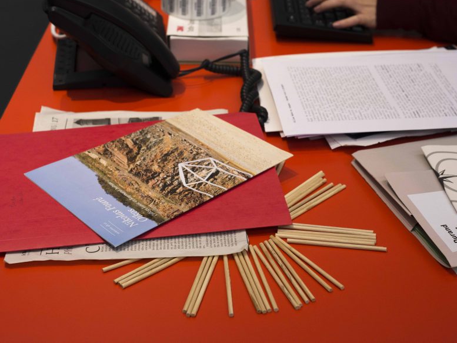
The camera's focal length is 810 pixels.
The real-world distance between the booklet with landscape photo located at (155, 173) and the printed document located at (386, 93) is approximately thirty-one centimetres.
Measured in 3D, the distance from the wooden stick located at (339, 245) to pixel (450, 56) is forty centimetres.
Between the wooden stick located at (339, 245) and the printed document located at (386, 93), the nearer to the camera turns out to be the wooden stick.
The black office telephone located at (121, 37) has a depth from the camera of eighty-seven centimetres.
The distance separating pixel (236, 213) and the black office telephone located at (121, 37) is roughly twenty-six centimetres.
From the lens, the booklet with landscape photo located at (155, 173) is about seventy-eight centimetres away.
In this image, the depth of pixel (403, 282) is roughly seventy-three centimetres.
